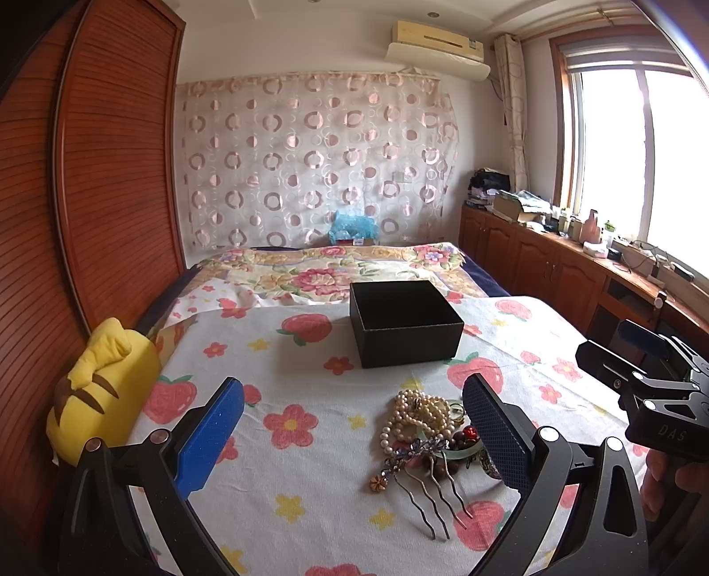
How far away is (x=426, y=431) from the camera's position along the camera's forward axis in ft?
0.739

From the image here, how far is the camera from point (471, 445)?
206 millimetres

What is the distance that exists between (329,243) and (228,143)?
3.922 ft

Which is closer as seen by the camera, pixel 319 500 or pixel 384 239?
pixel 319 500

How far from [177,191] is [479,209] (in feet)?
8.269

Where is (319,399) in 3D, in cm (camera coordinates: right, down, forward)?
(-3.8, 10.6, 28.1)

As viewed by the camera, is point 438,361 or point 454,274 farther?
point 454,274

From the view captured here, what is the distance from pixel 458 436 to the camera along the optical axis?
0.223m

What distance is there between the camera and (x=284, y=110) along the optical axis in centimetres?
165.5

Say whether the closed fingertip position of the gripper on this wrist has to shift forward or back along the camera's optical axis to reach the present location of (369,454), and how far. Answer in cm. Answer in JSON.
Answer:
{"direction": "forward", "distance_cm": 9.1}

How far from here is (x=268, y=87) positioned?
1.533 meters

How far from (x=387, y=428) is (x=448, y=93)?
249.2 centimetres

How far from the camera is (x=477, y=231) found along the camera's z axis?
6.694 ft

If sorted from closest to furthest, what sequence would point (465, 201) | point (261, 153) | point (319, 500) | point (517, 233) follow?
point (319, 500), point (517, 233), point (261, 153), point (465, 201)

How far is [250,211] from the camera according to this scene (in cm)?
198.4

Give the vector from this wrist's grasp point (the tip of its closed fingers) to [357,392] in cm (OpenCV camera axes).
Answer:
(0.4, 6.7, 16.1)

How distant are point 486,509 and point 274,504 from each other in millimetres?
178

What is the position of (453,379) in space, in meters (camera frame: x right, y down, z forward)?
(0.120, 0.094, 0.307)

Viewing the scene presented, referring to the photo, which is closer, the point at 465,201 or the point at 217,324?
the point at 217,324

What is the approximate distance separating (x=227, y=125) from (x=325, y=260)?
56.62 inches

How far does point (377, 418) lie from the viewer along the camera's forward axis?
0.849 ft

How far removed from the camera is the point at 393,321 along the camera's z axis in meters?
0.403

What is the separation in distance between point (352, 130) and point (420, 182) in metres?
0.697

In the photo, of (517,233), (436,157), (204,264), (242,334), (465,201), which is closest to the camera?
(242,334)

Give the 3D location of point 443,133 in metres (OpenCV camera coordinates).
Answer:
(0.745, -1.398, 1.864)

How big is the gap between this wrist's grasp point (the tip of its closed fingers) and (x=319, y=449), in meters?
0.142

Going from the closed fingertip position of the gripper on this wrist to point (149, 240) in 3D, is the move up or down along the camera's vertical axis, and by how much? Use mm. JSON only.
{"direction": "up", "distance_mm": 287}
